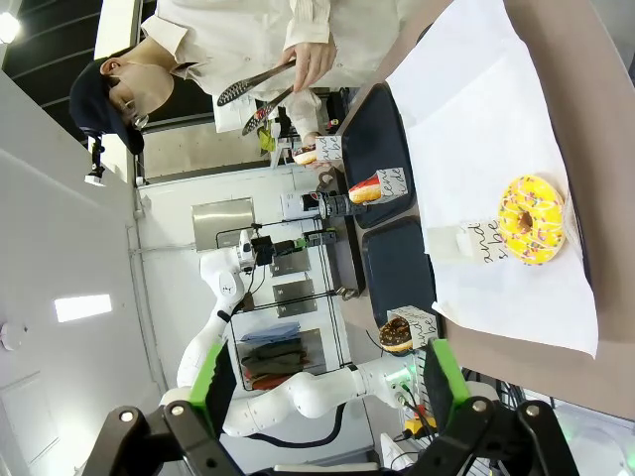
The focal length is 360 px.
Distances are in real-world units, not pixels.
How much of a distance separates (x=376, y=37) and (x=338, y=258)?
2.482 ft

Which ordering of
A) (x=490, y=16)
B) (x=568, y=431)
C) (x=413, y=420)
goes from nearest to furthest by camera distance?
(x=490, y=16) < (x=568, y=431) < (x=413, y=420)

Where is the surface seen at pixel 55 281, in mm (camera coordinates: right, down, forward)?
(-2286, 314, 2519)

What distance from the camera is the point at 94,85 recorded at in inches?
22.88

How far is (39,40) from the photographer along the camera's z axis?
8.989ft

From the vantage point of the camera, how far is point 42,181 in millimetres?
2507

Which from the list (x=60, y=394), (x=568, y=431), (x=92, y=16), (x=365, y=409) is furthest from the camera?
(x=365, y=409)

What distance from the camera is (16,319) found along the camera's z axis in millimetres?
1903

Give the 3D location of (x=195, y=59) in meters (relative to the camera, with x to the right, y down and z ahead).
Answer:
(-0.251, -0.380, 0.640)

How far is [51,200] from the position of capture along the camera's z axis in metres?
2.63

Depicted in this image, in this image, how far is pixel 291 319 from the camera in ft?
15.77

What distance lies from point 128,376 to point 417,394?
3.49 m

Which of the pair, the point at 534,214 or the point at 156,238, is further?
the point at 156,238

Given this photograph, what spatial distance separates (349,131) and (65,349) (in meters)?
2.97

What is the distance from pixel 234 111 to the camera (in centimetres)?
240.8

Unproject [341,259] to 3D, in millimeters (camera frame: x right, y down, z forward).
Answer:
(79, 48, 1194)

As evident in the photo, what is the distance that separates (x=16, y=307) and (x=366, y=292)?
2553mm

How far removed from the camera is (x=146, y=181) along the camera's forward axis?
447.9cm

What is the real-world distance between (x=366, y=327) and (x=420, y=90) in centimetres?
73.8

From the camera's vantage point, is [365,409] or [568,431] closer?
[568,431]

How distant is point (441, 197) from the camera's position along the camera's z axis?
52.2 centimetres

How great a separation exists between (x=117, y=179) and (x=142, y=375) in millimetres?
2466

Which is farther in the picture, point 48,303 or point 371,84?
point 48,303
